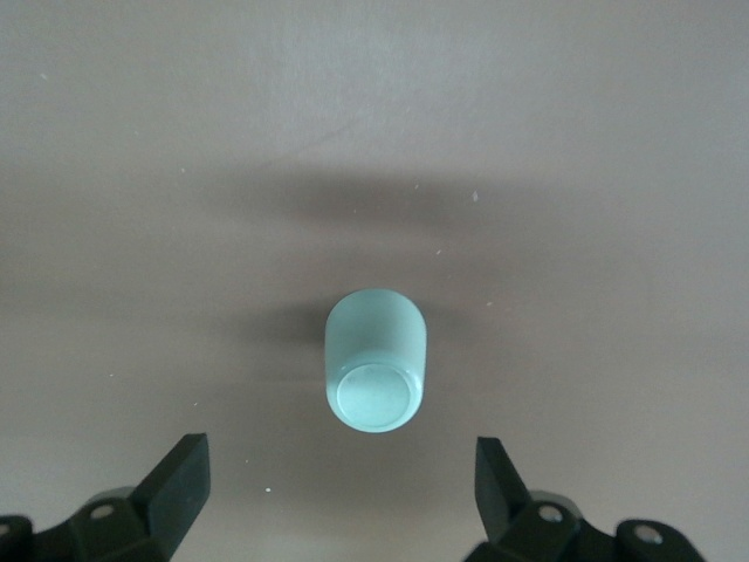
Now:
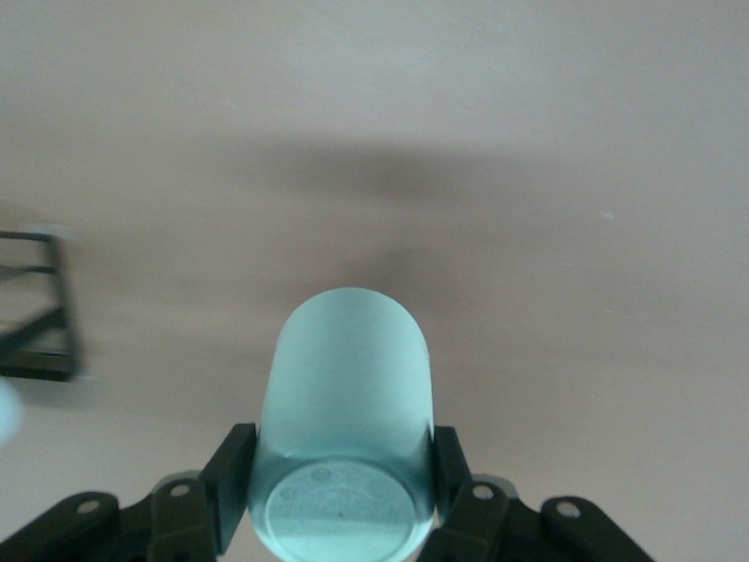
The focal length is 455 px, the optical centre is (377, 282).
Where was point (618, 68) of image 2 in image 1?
[466, 34]
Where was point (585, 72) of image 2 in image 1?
[432, 38]
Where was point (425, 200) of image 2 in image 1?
[273, 184]
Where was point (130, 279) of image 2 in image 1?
out of view
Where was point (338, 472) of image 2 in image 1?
moved
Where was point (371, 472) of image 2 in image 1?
moved
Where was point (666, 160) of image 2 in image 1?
[530, 137]
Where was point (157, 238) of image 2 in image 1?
out of view
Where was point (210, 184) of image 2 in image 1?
[33, 168]
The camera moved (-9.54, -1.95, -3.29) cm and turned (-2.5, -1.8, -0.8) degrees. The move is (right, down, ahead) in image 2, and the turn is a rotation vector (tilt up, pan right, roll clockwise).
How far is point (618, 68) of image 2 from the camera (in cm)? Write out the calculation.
Same point in image 1: (466, 34)
Lens distortion: small
Without the rotation = (466, 34) rotated by (2.5, 1.8, 0.8) degrees = (487, 7)
Parallax in x = 487 - 618 = -131 px
Pixels from centre = 487 - 377 = 110 px
Depth = (focal length * move right - pixels from centre * move ahead) / parallax = (455 * (-9.54) - 110 * (-3.29)) / (-131) = (-4340.7 - (-361.9)) / (-131) = -3978.8 / (-131) = 30.4 cm
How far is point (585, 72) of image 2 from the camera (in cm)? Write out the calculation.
Same point in image 1: (432, 38)
Lens distortion: small
Without the rotation = (432, 38) rotated by (2.5, 1.8, 0.8) degrees = (452, 12)
Parallax in x = 452 - 585 = -133 px
Pixels from centre = 452 - 377 = 75 px
Depth = (focal length * move right - pixels from centre * move ahead) / parallax = (455 * (-9.54) - 75 * (-3.29)) / (-133) = (-4340.7 - (-246.75)) / (-133) = -4093.95 / (-133) = 30.8 cm
